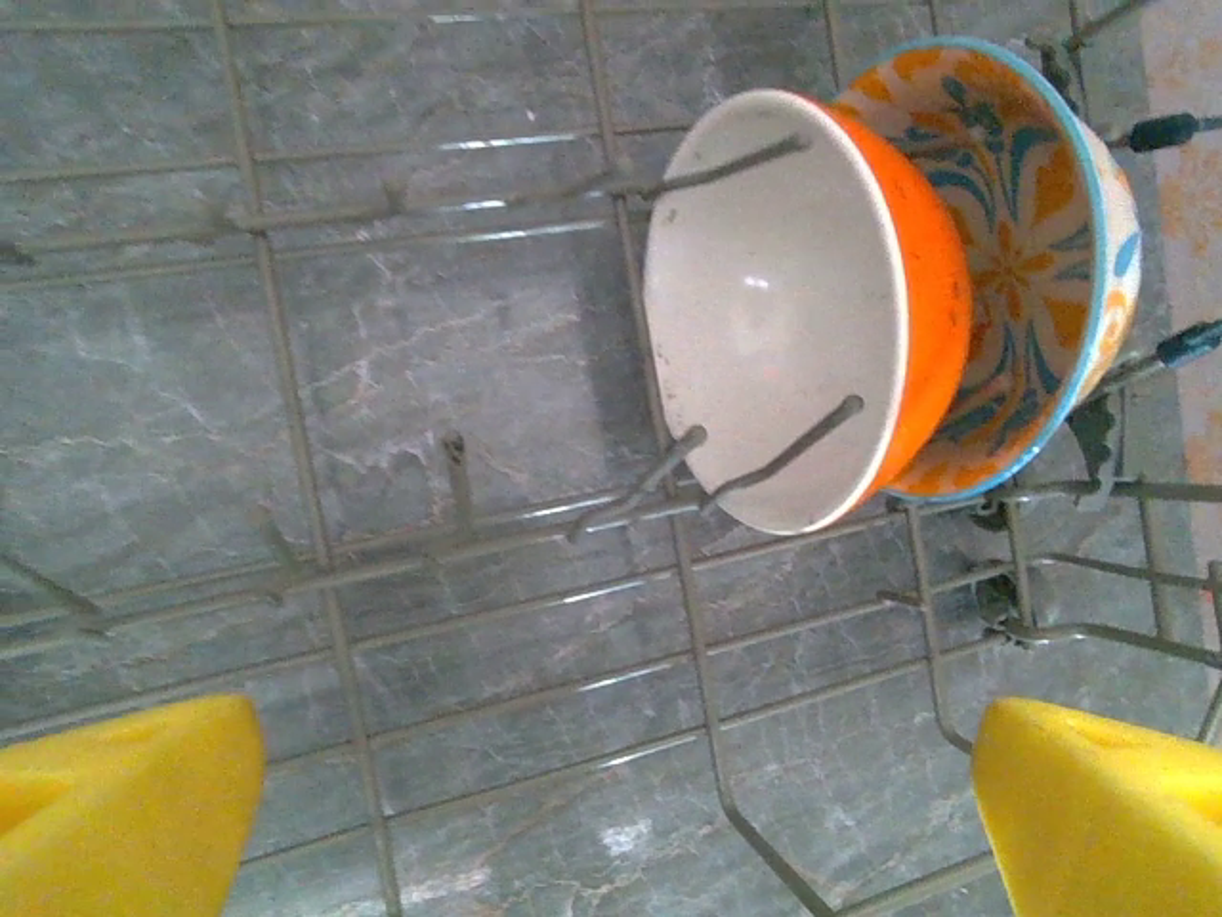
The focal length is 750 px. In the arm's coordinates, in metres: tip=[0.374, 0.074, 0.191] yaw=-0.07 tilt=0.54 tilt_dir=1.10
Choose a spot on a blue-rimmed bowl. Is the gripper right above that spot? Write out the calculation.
Blue-rimmed bowl: pixel (1037, 195)
Going straight down, the gripper lands at: (506, 572)
Error right in the image ~ 0.139 m
Error up in the image ~ 0.112 m
Image right, in the arm's axes = (cos(yaw), sin(yaw)) = (cos(-0.07), sin(-0.07)) = (0.998, -0.070)
Image up, in the arm's axes = (-sin(yaw), cos(yaw)) = (0.070, 0.998)
Move = error right * image right + error up * image up = 0.139 * (0.998, -0.070) + 0.112 * (0.070, 0.998) = (0.147, 0.102) m
New position = tip + move = (0.374, 0.074) + (0.147, 0.102) = (0.521, 0.176) m
Length of the move = sqrt(0.147**2 + 0.102**2) = 0.179 m
Lined up (within 0.02 m)? 0.179 >= 0.02, so no
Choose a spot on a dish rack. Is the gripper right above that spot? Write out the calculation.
Dish rack: pixel (69, 619)
Going straight down, the gripper lands at: (506, 572)
Error right in the image ~ -0.135 m
Error up in the image ~ -0.011 m
Image right, in the arm's axes = (cos(yaw), sin(yaw)) = (cos(-0.07), sin(-0.07)) = (0.998, -0.070)
Image up, in the arm's axes = (-sin(yaw), cos(yaw)) = (0.070, 0.998)
Move = error right * image right + error up * image up = -0.135 * (0.998, -0.070) + (-0.011) * (0.070, 0.998) = (-0.136, -0.002) m
New position = tip + move = (0.374, 0.074) + (-0.136, -0.002) = (0.238, 0.072) m
Length of the move = sqrt((-0.136)**2 + (-0.002)**2) = 0.136 m
Lined up (within 0.02 m)? 0.136 >= 0.02, so no
